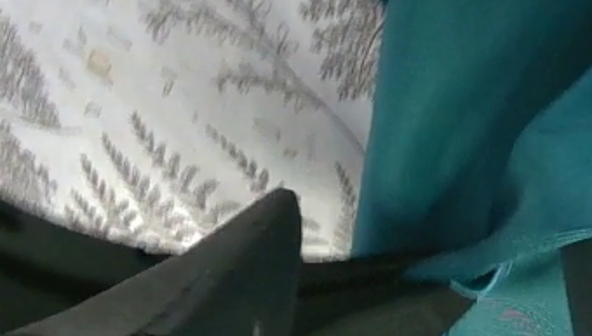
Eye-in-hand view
Question: From where the camera stands, is point [277, 281] or point [150, 302] closer?
Answer: Point [150, 302]

Question: What distance is point [256, 176] from the camera at in millimetres?
Answer: 232 mm

Question: Estimate the true distance between point [277, 281] and point [150, 302]. Answer in millimetres.
Answer: 42 mm

Question: So how far away from us is point [267, 310] in this picture in millimetres?
Answer: 127 mm

Question: depth of point [310, 180]
Answer in millimetres.
Answer: 221 mm

Question: Is point [275, 63] farther from the camera than point [26, 317]?
Answer: Yep

Question: What is the direct line distance between point [26, 317] and point [256, 176] in millimetres?
Answer: 103 mm

